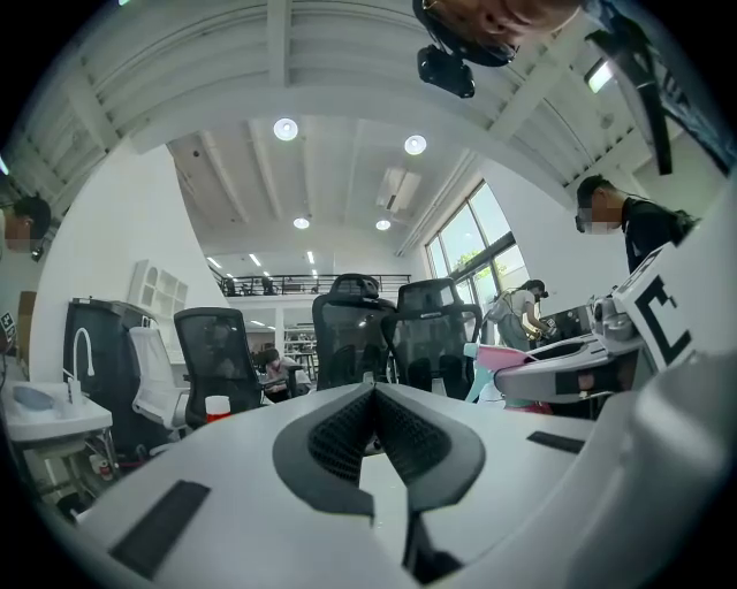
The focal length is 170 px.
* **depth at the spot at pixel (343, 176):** 4.16 meters
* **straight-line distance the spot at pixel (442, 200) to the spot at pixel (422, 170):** 0.95 meters
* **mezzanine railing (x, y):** (311, 277)
